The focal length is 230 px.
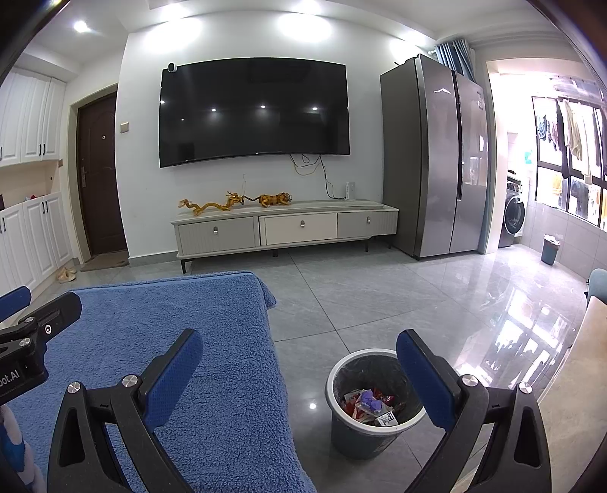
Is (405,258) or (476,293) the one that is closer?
(476,293)

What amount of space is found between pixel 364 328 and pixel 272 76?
190.0cm

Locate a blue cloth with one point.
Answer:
[197, 372]

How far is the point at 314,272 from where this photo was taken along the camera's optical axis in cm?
160.8

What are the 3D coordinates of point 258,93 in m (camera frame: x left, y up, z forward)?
(0.318, 1.324, 1.433)

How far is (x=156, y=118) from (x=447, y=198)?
245.5 centimetres

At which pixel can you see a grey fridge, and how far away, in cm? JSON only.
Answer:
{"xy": [436, 156], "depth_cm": 141.3}

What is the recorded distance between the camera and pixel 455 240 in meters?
1.768

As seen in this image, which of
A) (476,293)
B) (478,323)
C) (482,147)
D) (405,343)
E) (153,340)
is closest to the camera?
(405,343)

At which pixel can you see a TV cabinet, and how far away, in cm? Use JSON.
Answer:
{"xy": [285, 228], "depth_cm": 170.0}

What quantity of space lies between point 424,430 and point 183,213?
1980 mm

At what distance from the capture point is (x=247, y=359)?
0.286 m

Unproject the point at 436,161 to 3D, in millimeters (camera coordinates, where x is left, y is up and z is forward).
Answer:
(-1046, 785, 1429)

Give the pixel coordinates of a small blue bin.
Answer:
(550, 248)

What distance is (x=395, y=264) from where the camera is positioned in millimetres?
1714

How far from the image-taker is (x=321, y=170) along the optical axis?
186.4 centimetres

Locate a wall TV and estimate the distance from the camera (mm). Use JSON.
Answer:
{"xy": [254, 110], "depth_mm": 1485}

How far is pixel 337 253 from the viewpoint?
1.942m

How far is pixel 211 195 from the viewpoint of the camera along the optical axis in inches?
67.00

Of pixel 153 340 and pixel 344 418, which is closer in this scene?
pixel 153 340

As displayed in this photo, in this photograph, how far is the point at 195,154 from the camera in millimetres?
1502

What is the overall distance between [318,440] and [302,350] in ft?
1.364

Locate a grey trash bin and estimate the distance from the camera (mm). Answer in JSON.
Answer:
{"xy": [370, 413], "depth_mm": 464}
